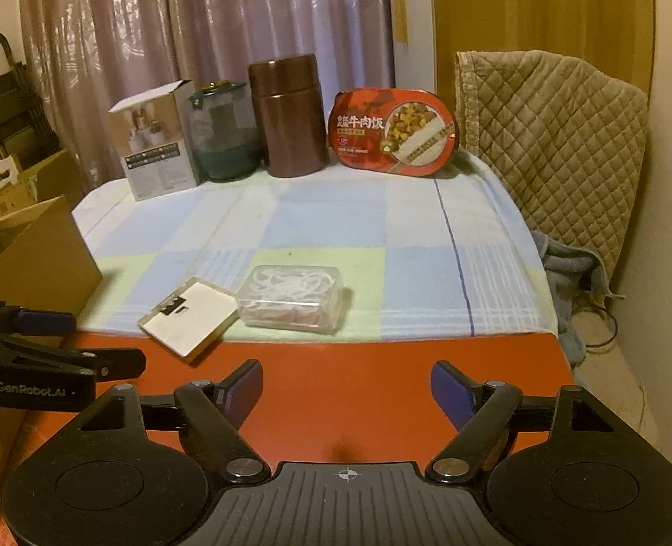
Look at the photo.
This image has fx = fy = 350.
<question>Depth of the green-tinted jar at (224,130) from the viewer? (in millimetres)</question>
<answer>The green-tinted jar at (224,130) sits about 522 millimetres away.</answer>
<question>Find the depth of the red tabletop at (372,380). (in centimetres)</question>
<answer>25.3 centimetres or so.</answer>
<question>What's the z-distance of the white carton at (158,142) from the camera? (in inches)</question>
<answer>Depth: 20.3 inches.</answer>
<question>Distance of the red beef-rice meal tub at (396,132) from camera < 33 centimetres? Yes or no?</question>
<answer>no</answer>
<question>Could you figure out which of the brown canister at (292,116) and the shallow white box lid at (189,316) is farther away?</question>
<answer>The brown canister sits farther back.</answer>
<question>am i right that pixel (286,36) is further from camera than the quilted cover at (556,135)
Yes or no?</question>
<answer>yes</answer>
